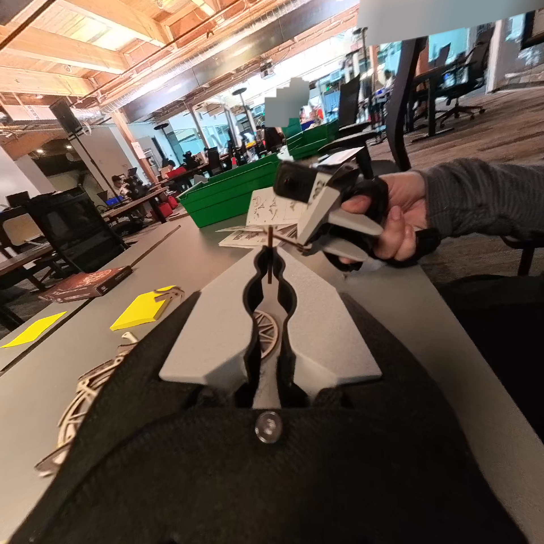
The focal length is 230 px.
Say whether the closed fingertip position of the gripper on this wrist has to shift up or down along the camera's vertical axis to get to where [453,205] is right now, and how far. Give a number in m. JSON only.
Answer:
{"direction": "up", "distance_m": 0.052}

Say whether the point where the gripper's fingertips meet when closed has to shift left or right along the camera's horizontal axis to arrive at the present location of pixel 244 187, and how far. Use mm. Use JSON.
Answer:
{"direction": "left", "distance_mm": 71}

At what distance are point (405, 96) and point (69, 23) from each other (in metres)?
6.04

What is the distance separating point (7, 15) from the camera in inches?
86.81

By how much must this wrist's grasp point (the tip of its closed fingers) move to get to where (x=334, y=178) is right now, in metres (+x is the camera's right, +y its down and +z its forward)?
(0.053, -0.065, 0.044)

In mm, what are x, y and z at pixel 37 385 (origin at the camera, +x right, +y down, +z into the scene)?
(-294, 143, 286)

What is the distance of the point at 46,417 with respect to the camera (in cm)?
23.4

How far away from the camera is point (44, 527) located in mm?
40

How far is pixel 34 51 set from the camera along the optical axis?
3628 mm

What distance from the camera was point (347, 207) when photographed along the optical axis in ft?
0.62

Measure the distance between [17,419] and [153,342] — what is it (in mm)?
324

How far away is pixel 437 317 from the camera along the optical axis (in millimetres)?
181

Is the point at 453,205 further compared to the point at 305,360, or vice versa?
the point at 453,205

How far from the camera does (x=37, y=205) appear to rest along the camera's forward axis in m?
1.60

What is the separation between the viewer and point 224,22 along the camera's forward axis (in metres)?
4.67

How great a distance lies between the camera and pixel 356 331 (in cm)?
7.9

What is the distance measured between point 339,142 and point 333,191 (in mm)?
958

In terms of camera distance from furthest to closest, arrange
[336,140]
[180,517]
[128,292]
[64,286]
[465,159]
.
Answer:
[336,140] > [64,286] > [128,292] > [465,159] > [180,517]

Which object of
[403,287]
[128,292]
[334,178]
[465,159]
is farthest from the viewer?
[128,292]

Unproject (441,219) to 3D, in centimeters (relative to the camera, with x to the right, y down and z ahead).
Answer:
(17.2, -5.4, 23.2)

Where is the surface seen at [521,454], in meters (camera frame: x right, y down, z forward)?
(0.118, 0.086, 0.108)

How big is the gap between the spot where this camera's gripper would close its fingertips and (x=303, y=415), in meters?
0.11

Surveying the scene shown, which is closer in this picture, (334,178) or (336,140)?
(334,178)

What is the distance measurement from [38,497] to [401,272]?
0.35 metres

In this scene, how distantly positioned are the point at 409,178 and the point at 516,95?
20.435ft

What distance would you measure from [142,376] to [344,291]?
212 millimetres

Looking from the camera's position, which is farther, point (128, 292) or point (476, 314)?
point (128, 292)
